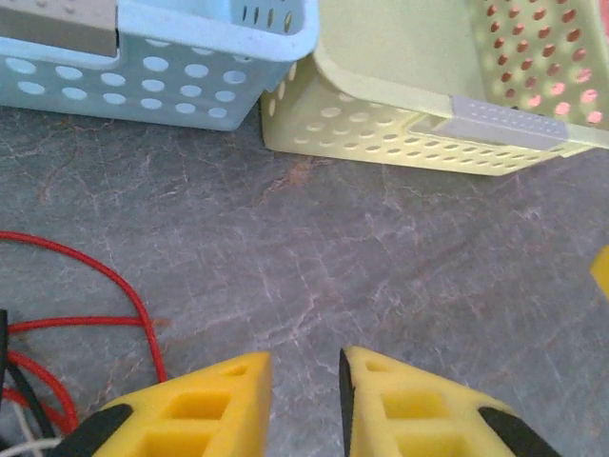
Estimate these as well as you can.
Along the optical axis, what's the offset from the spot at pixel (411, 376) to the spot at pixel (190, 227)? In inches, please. About 4.3 in.
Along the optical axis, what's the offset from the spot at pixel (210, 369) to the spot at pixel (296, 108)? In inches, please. About 3.4 in.
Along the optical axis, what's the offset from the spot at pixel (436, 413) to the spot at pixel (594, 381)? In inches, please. About 8.5 in.
